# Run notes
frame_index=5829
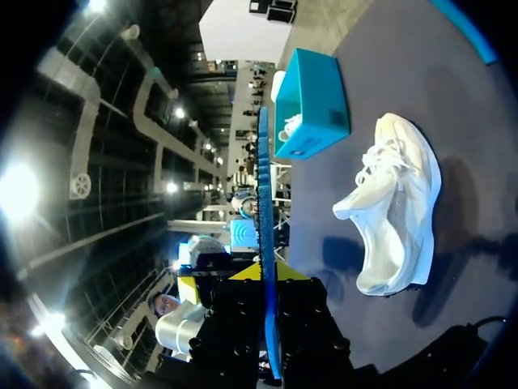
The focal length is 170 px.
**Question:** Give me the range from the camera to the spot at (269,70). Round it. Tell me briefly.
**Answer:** Close to 5.6 m.

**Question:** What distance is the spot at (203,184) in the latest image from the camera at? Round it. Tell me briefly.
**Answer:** It's about 7.3 m away.

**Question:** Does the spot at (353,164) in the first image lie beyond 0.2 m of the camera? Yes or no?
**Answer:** yes

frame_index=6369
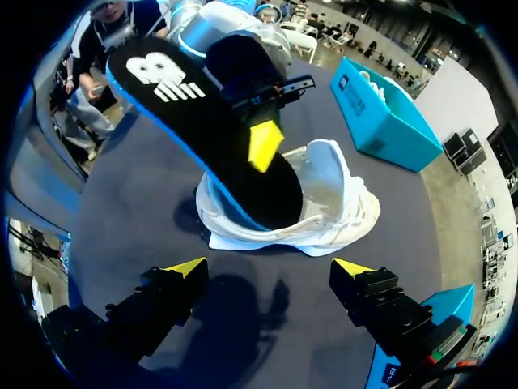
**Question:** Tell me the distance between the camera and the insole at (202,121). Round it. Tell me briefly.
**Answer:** Around 0.1 m.

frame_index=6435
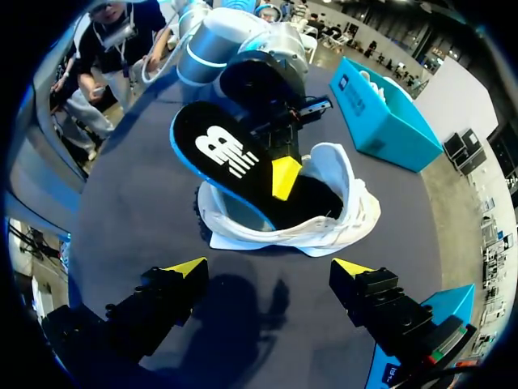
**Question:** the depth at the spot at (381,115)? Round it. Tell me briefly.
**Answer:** Maybe 0.3 m.

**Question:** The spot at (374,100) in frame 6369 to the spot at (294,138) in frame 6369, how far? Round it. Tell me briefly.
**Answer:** approx 0.2 m

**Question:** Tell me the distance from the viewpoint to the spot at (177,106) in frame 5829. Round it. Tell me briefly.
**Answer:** It's roughly 6.0 m from the lens.

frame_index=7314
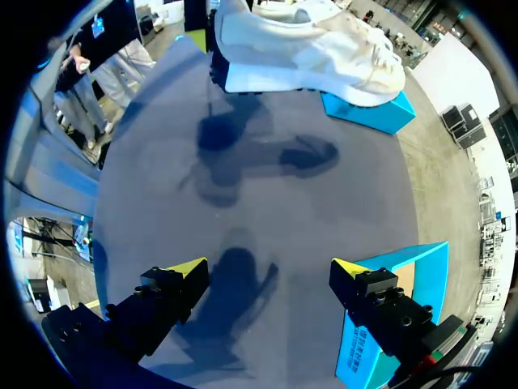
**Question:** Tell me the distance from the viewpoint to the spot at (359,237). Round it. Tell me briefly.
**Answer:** 0.4 m from the camera.

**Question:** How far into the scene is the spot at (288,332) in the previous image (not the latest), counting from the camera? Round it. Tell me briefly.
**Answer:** It's 0.2 m away.

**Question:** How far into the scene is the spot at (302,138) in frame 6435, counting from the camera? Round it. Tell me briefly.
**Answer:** Its depth is about 0.4 m.

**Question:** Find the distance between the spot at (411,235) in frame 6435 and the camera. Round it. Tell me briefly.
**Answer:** I'd estimate 0.3 m.

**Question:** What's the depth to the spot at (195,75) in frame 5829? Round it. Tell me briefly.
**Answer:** Close to 5.7 m.

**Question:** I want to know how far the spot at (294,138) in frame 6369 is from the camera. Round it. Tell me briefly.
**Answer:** About 0.4 m.

